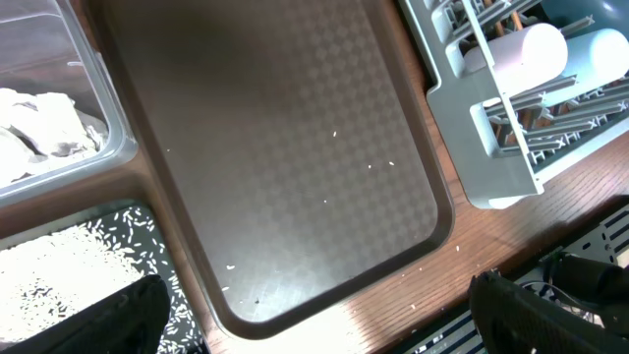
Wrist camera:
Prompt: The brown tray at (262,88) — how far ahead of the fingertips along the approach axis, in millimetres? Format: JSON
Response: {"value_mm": 283}

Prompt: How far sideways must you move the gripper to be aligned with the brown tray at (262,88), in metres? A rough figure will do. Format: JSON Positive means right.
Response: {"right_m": -0.06}

